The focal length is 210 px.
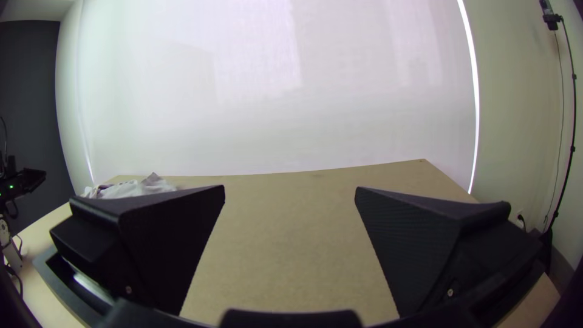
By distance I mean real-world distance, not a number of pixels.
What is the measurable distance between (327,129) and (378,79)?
201mm

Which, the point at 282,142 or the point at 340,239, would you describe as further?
the point at 282,142

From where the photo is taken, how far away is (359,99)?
1.763 ft

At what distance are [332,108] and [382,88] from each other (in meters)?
0.15

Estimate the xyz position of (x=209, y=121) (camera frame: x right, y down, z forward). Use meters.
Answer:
(-0.248, -0.052, 0.610)

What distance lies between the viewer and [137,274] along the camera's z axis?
1.58 inches

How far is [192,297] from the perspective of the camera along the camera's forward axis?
179 mm

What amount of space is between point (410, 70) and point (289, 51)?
1.145ft

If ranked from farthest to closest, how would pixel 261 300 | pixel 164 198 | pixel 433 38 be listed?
pixel 433 38 → pixel 261 300 → pixel 164 198

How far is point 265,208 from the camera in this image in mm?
401

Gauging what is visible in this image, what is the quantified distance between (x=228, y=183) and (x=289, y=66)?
0.36 meters

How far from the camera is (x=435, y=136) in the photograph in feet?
1.73

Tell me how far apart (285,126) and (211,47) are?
13.10 inches

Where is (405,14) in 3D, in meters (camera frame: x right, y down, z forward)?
(0.340, -0.367, 0.469)

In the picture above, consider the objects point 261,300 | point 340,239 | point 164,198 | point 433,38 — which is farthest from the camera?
point 433,38

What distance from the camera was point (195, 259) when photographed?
7.3 cm

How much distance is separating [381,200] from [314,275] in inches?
7.67

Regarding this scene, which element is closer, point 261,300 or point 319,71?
point 261,300

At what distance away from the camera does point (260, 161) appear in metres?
0.60

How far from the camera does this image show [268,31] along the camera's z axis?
0.53m

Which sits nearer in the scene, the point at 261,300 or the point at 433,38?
the point at 261,300

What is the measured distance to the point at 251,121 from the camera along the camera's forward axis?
1.932ft

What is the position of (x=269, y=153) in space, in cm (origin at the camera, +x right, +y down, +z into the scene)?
(-6.0, 4.2, 59.6)
